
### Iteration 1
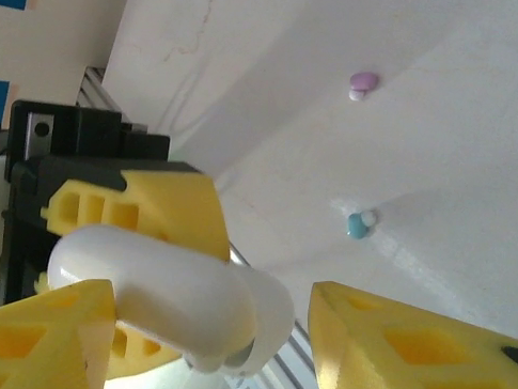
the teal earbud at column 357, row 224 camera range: 347 mm
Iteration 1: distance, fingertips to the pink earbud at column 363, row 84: 297 mm

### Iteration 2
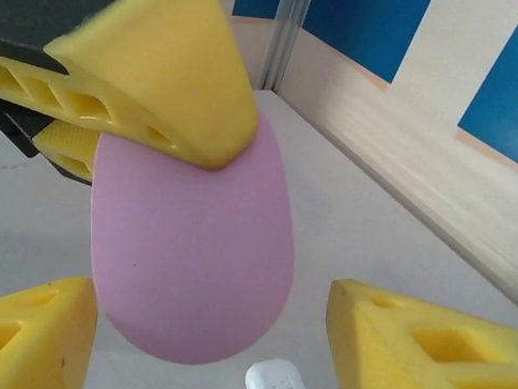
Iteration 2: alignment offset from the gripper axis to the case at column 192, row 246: 4 mm left, 20 mm up
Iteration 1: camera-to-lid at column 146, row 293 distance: 97 mm
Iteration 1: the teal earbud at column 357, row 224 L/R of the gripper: Right
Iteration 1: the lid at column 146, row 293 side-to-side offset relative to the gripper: 15 mm left
